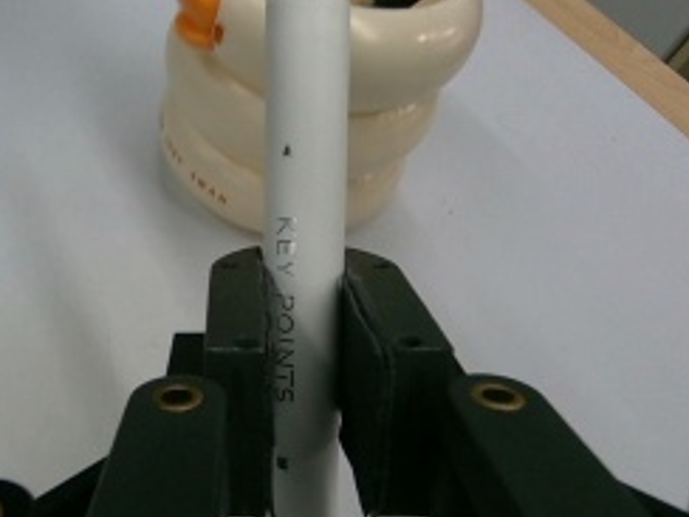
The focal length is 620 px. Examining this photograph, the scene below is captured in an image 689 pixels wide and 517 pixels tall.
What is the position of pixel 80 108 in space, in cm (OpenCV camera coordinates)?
(-11.5, -6.6, 25.4)

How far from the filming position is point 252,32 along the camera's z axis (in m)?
0.171

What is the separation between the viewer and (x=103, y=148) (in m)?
0.244

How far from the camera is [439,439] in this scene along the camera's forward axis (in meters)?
0.076

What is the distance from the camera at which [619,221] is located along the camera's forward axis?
0.315m

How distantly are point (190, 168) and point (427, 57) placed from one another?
0.092 m

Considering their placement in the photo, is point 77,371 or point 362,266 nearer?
point 362,266

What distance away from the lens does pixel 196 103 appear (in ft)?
0.668

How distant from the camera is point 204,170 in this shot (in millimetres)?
219

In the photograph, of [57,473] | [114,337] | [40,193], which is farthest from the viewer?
[40,193]

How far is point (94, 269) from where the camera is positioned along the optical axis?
0.692ft

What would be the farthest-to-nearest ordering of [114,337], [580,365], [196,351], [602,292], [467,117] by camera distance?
[467,117]
[602,292]
[580,365]
[114,337]
[196,351]

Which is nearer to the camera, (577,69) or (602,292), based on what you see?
(602,292)

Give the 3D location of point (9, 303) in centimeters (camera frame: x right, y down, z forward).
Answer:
(-11.3, 1.5, 19.3)

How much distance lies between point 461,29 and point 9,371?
17.5cm

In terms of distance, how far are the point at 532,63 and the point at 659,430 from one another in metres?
0.220

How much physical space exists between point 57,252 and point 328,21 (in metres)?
0.161

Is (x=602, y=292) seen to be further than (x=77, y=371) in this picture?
Yes

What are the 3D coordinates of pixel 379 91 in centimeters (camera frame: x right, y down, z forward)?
(1.0, -5.0, 18.7)

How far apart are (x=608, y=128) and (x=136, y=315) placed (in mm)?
278

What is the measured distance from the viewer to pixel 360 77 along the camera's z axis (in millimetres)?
180

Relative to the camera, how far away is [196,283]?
22.1 centimetres
